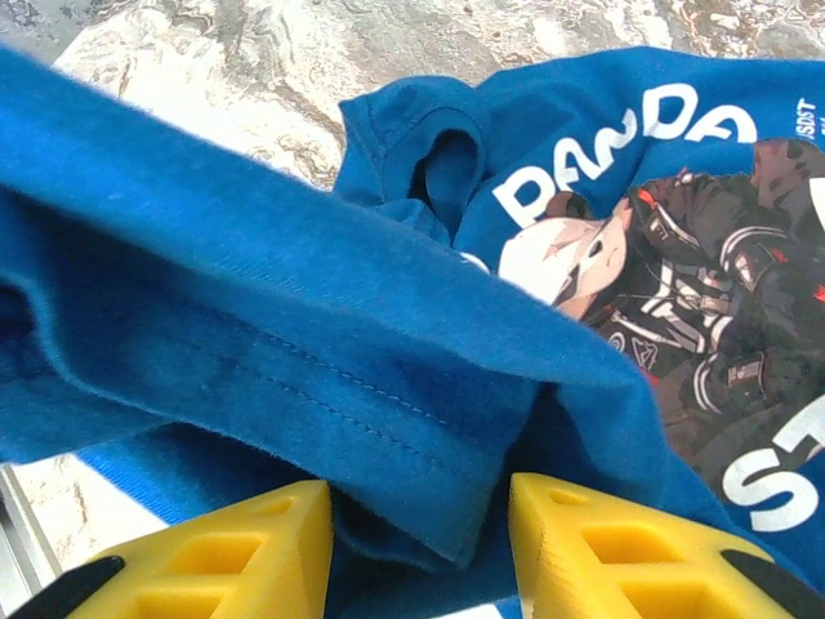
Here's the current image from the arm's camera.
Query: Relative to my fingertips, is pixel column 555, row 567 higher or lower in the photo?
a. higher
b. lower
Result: b.
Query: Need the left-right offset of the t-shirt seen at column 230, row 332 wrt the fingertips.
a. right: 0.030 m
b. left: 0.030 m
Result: b.
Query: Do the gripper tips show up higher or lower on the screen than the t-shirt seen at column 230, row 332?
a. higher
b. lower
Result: b.
